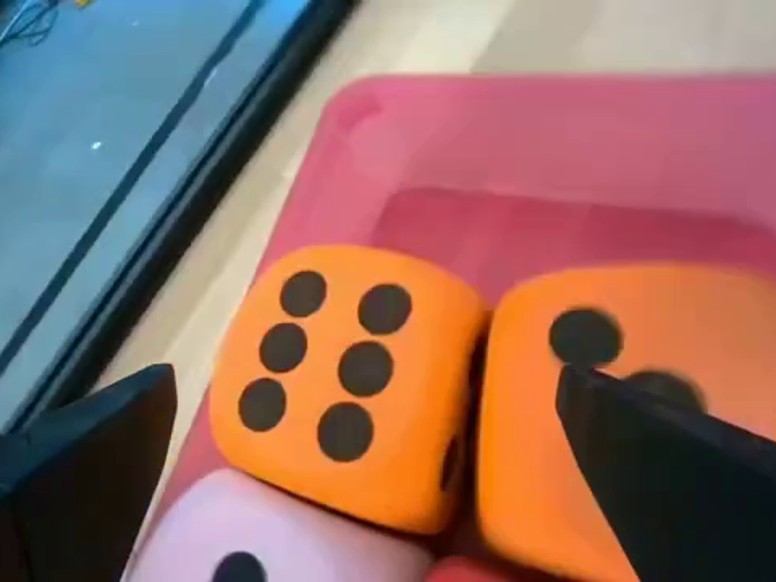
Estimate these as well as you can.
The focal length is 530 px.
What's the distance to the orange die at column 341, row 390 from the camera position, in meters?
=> 0.173 meters
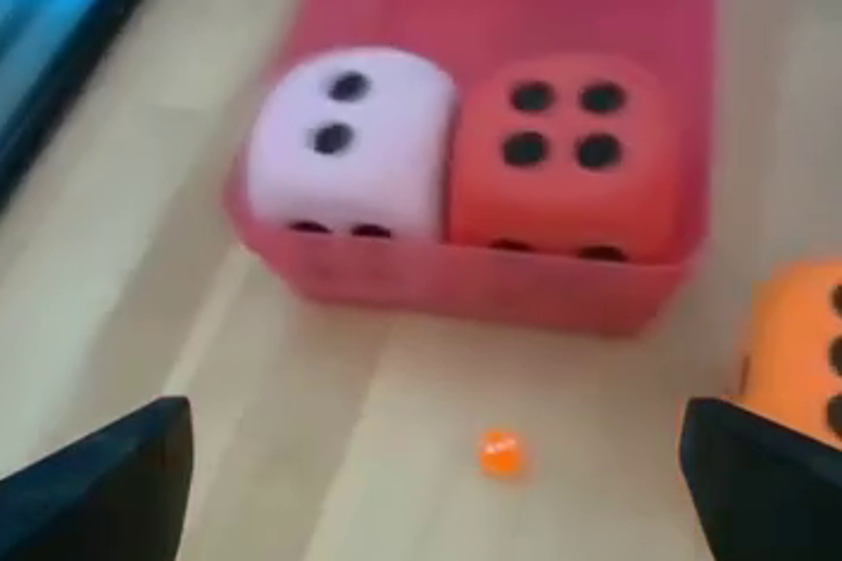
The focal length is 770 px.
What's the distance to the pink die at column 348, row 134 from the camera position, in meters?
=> 0.296 meters
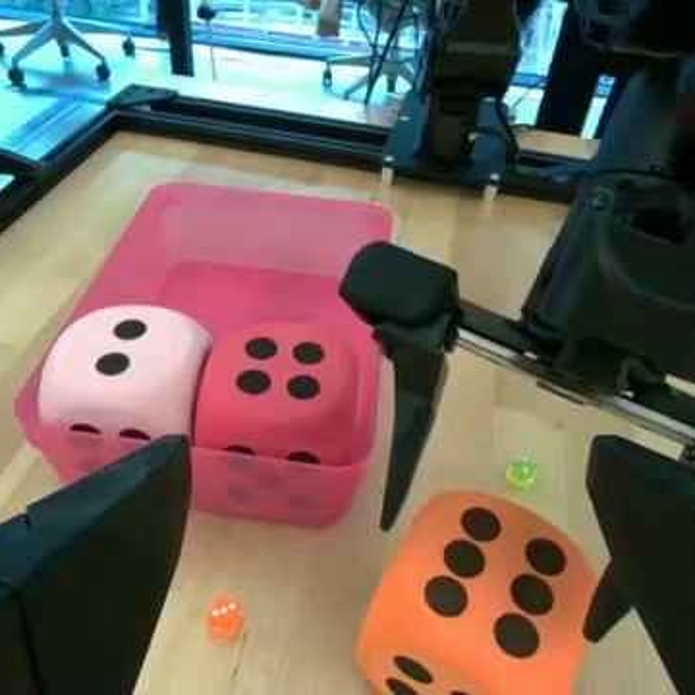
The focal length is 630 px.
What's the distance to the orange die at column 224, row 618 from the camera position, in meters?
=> 0.302 meters
